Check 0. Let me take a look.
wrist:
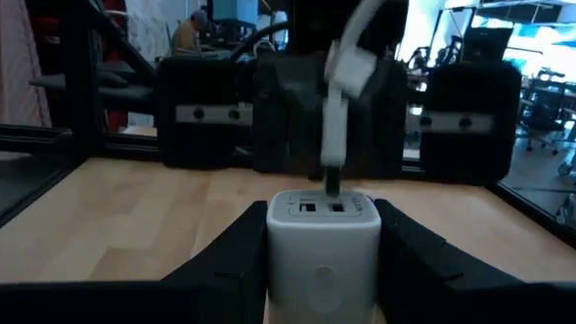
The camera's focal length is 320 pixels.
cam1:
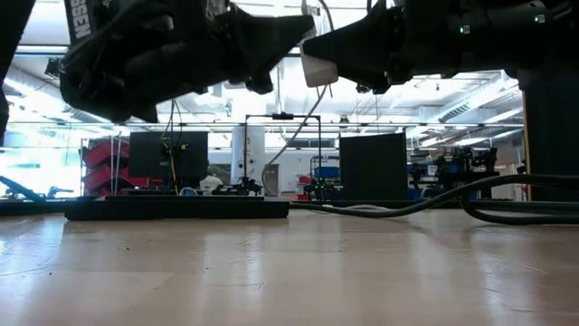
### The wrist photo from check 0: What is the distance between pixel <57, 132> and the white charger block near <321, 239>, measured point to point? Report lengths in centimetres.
Roughly 62.9 cm

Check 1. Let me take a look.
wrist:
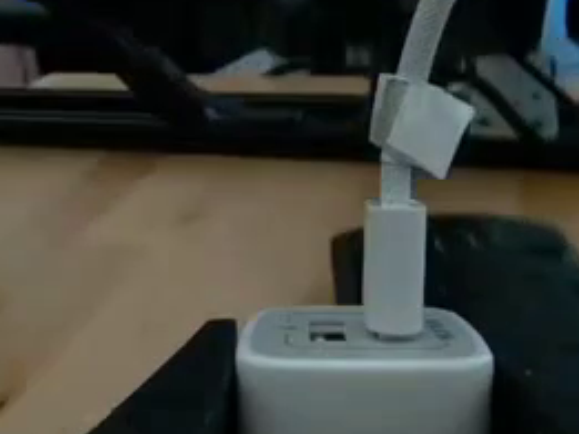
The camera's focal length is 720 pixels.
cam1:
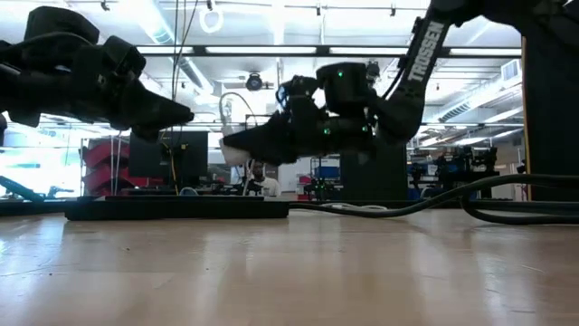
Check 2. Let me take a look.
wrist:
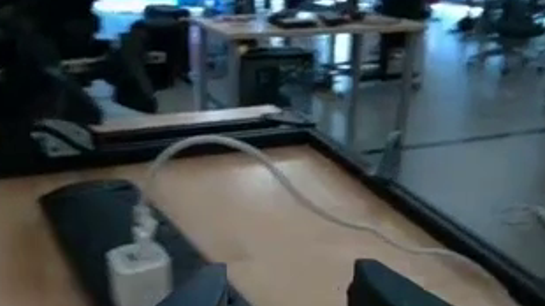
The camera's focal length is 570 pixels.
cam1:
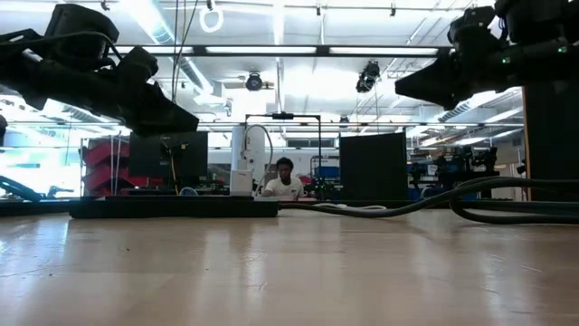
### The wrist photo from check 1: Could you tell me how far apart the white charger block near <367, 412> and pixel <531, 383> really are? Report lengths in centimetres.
Roughly 1.9 cm

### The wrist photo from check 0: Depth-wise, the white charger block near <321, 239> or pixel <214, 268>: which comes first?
Pixel <214, 268>

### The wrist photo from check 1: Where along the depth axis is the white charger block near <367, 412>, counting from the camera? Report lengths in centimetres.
Roughly 8.3 cm

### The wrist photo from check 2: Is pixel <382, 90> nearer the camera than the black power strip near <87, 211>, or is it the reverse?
The black power strip near <87, 211>

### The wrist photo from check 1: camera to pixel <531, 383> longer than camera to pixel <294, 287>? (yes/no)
No

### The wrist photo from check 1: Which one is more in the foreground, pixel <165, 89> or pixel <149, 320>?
Pixel <149, 320>

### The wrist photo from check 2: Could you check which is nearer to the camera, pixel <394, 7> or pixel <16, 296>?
Pixel <16, 296>

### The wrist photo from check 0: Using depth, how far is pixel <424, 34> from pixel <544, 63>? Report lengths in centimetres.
Roughly 175.2 cm

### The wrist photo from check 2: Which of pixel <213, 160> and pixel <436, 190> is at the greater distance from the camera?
Pixel <436, 190>

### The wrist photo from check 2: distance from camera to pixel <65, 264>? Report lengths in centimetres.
Roughly 47.9 cm

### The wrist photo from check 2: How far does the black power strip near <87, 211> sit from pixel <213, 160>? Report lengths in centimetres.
Roughly 24.0 cm

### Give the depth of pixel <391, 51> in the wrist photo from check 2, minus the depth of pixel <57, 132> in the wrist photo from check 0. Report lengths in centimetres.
383.5 cm

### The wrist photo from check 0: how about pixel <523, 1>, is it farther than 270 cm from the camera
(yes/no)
Yes

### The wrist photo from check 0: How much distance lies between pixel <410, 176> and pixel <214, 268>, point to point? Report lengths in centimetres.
Roughly 62.5 cm

